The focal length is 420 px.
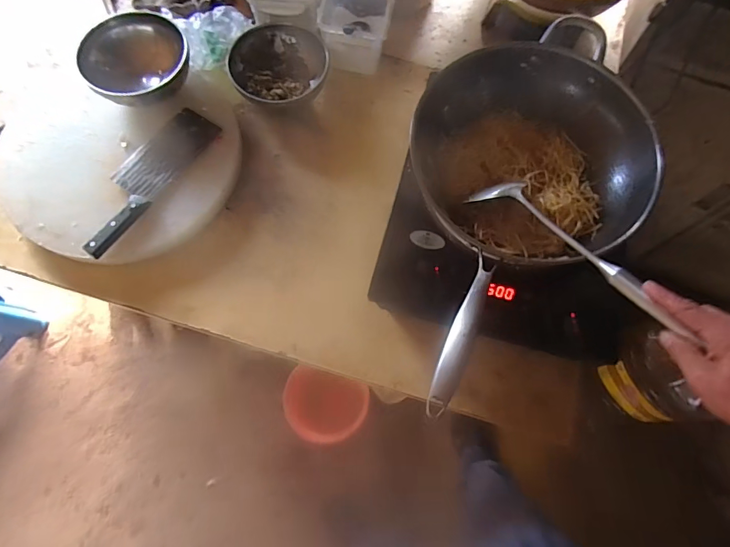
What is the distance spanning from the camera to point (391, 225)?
604 mm

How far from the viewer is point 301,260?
2.289 feet

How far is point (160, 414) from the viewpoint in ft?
4.50

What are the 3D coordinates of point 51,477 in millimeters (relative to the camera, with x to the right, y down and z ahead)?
(-971, 633, 1309)

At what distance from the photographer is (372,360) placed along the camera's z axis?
65.2 cm

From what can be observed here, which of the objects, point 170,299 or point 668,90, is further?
point 668,90

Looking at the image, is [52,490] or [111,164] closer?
[111,164]

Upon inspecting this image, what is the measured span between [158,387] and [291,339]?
985 millimetres

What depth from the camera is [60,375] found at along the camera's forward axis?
143.5cm

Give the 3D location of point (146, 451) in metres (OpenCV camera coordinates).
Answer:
(-0.696, 0.568, 1.346)

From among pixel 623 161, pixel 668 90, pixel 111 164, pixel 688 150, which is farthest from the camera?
pixel 688 150

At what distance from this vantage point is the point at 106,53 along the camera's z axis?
0.69 m

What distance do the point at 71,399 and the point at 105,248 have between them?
106.7 cm

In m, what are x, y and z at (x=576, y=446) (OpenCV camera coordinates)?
(0.696, 0.570, 1.388)

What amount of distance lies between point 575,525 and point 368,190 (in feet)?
3.21

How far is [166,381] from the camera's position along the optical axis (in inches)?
55.29

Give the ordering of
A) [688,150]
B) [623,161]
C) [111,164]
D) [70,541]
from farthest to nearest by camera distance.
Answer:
[70,541] > [688,150] > [111,164] > [623,161]

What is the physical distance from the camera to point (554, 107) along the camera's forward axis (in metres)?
0.65

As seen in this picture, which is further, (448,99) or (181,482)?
(181,482)

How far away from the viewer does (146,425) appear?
1.37 m

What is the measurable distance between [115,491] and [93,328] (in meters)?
0.54

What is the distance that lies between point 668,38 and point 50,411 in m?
1.93

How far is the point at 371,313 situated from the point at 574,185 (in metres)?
0.35
